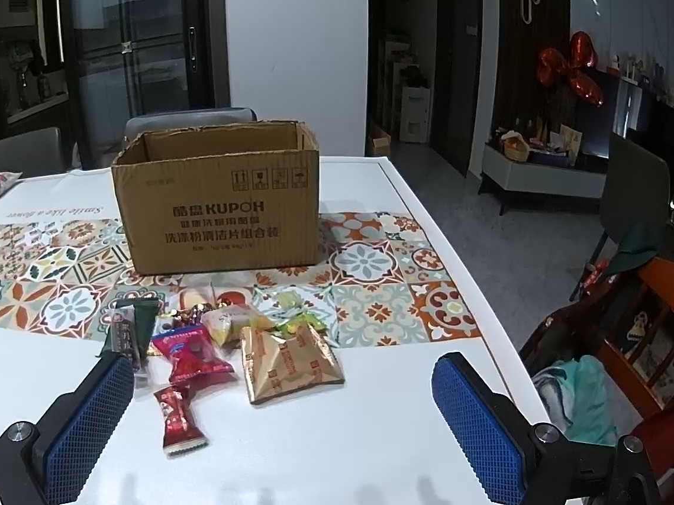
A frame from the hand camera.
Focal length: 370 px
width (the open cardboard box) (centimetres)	22.8
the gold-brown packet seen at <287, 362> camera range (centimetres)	28.5
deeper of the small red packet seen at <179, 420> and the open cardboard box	open cardboard box
